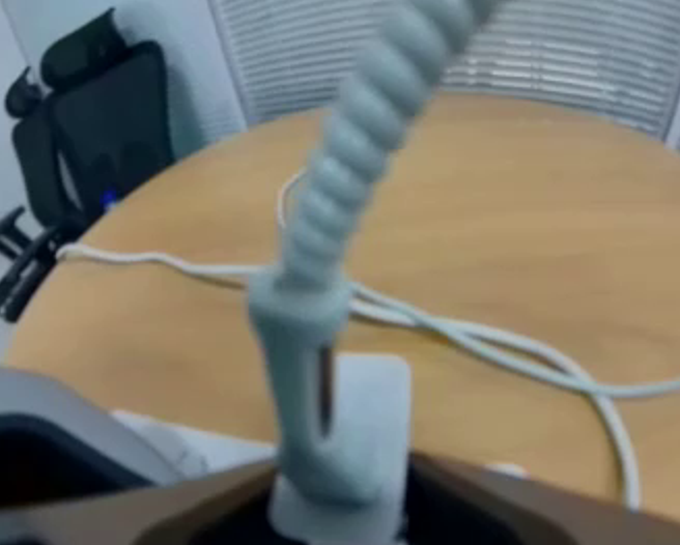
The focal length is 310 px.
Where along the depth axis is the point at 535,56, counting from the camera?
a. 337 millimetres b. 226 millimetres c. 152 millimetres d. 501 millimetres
d
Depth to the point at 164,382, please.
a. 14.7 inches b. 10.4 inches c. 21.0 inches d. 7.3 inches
d
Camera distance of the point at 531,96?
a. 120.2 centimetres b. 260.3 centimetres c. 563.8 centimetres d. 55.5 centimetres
d
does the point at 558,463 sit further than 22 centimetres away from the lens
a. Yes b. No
b
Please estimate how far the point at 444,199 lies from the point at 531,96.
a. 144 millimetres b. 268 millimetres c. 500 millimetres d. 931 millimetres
c
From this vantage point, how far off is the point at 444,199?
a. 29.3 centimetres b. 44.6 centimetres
a
